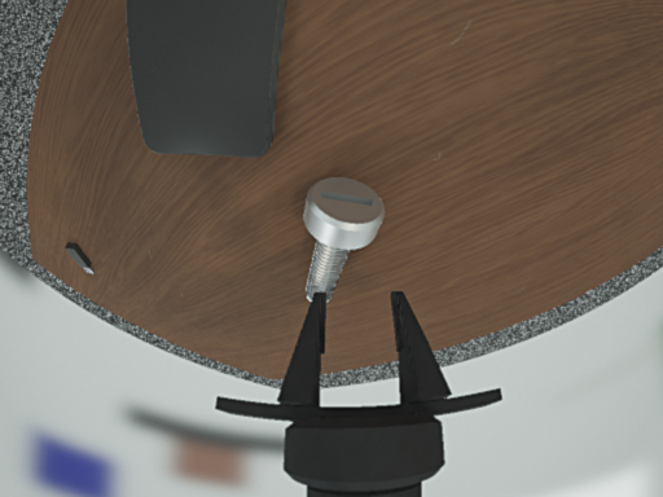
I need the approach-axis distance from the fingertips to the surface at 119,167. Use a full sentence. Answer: To be level with the surface at 119,167, the gripper must still advance 4.8 cm.
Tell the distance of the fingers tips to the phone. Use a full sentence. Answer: From the fingertips, the distance to the phone comes to 12.3 cm.
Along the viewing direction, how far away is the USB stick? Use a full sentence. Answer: The USB stick sits 18.0 cm from the camera.
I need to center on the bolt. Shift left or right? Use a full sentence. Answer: To bring the tool in line with the bolt, nudge it left.
